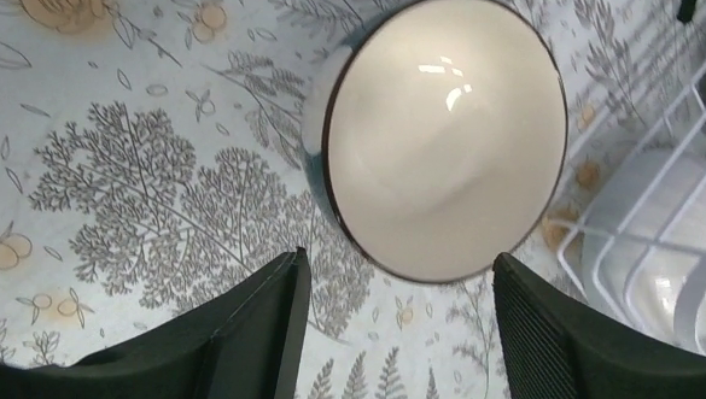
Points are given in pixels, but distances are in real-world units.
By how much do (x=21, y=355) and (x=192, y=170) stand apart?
96mm

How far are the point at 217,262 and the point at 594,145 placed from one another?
232 mm

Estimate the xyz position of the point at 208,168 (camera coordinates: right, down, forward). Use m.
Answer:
(-0.061, -0.013, 0.227)

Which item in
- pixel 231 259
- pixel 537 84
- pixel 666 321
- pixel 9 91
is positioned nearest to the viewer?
pixel 9 91

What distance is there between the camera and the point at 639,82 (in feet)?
1.04

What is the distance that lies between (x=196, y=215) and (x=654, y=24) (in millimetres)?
298

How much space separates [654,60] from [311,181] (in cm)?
25.6

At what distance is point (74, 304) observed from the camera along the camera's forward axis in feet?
0.72

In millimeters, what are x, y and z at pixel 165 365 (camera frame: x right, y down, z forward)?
(-23, 21, 68)

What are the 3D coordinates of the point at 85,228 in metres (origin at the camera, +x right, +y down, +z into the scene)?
(-0.105, 0.011, 0.215)

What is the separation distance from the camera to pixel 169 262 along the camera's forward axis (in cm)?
23.0

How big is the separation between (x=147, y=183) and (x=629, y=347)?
0.19m

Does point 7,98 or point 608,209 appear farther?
point 608,209

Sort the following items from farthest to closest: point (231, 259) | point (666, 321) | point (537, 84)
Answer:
point (666, 321), point (231, 259), point (537, 84)

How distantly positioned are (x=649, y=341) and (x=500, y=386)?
267 millimetres

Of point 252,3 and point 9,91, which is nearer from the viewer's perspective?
point 9,91

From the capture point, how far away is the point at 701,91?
34.1 cm

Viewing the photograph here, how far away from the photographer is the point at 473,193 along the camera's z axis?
0.822 ft

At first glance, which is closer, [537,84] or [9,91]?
[9,91]

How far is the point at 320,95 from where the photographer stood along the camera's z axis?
0.612 ft

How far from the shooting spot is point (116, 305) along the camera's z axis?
0.737ft

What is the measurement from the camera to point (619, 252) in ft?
0.84

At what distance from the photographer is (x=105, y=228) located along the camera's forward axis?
21.7cm
